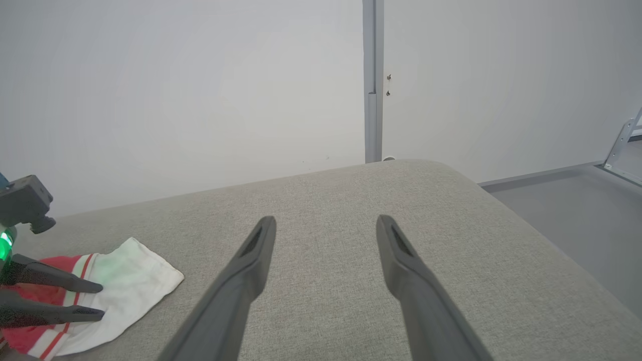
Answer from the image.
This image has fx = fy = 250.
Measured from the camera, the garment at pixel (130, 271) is 291 mm away.
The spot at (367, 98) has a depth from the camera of 639 mm.
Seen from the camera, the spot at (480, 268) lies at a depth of 256 mm.
